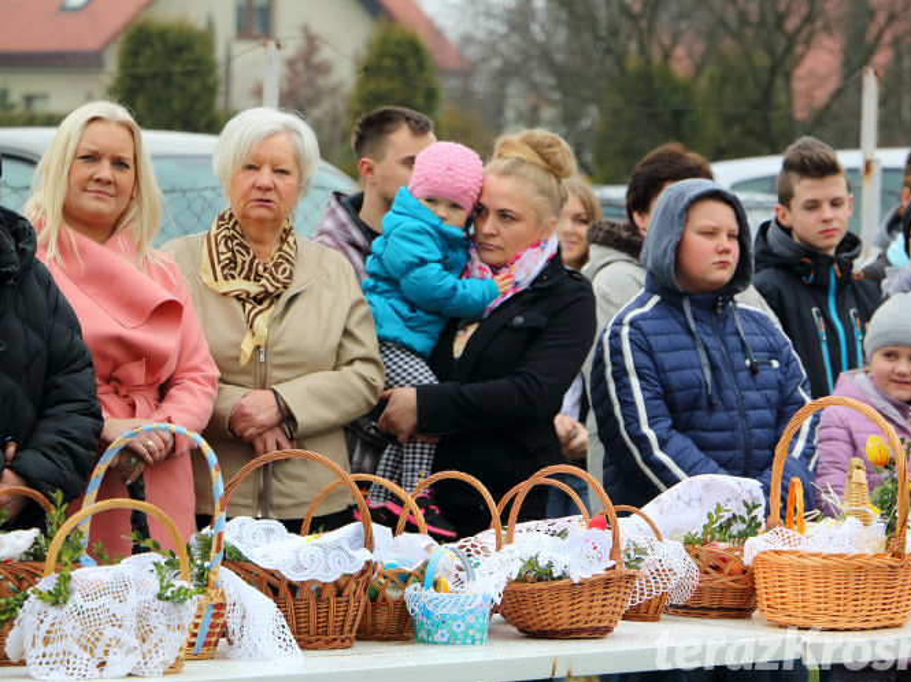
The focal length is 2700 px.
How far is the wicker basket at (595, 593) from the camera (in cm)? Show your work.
Endpoints: (568, 466), (568, 639)
Physical span ≈ 36.1 cm
Apparent span = 639 − 466 = 173 px
Depth = focal length × physical span / apparent span = 2700 × 36.1 / 173 = 563.4 cm
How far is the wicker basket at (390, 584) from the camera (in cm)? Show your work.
Endpoints: (389, 481), (390, 641)
Physical span ≈ 33.5 cm
Apparent span = √((390 − 389)² + (641 − 481)²) = 160 px
Depth = focal length × physical span / apparent span = 2700 × 33.5 / 160 = 565.3 cm
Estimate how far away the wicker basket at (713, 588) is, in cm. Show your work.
Endpoints: (667, 608), (756, 608)
Physical span ≈ 21.1 cm
Apparent span = 756 − 667 = 89 px
Depth = focal length × physical span / apparent span = 2700 × 21.1 / 89 = 640.1 cm
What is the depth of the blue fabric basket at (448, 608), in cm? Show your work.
Endpoints: (448, 545), (448, 645)
Physical span ≈ 20.3 cm
Apparent span = 645 − 545 = 100 px
Depth = focal length × physical span / apparent span = 2700 × 20.3 / 100 = 548.1 cm
